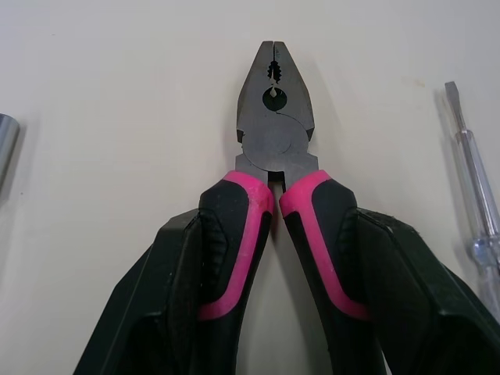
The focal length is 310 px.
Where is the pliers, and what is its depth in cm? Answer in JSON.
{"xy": [275, 117], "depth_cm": 10.1}
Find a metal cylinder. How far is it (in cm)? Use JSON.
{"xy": [6, 144], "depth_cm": 11.3}
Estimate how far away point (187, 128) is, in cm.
12.4
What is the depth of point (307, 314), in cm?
9.4
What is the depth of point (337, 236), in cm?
8.0
